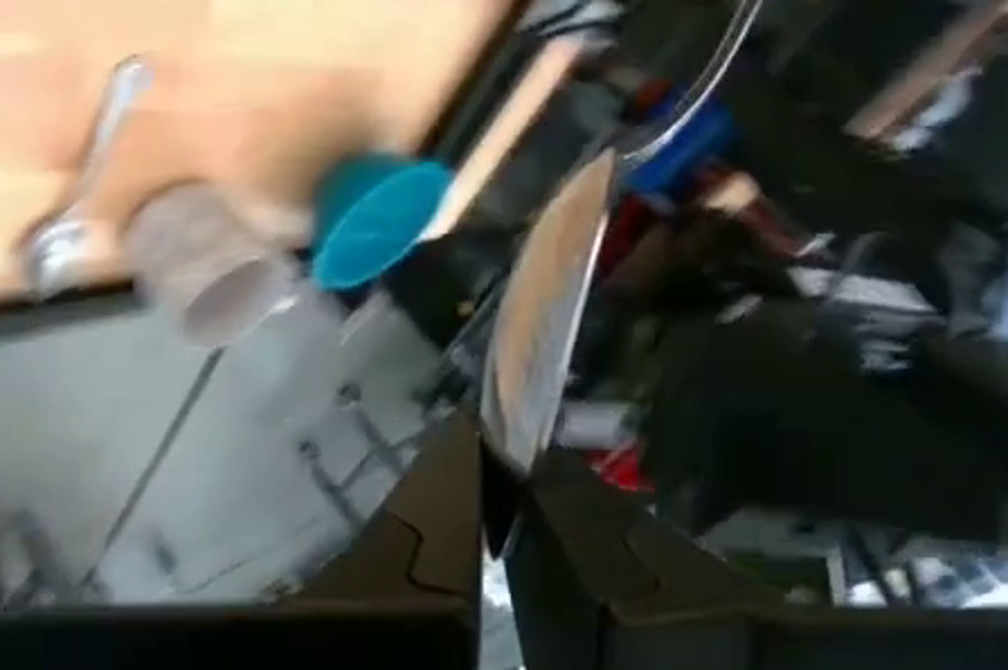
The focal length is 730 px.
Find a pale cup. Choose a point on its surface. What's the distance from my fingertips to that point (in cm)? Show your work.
Where the fingertips would meet: at (476, 444), depth ~ 10.9 cm
Pale cup: at (205, 259), depth ~ 50.7 cm
Ahead = object depth - fingertip depth = 50.7 - 10.9 = 39.8 cm
Right of the fingertips ~ -15.0 cm
Down from the fingertips ~ -6.1 cm
Total distance = sqrt(ahead**2 + right**2 + down**2) = sqrt(39.8**2 + (-15.0)**2 + (-6.1)**2) = 43.0 cm
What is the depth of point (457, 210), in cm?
94.1
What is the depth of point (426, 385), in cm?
515.1
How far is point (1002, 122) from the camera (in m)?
3.577
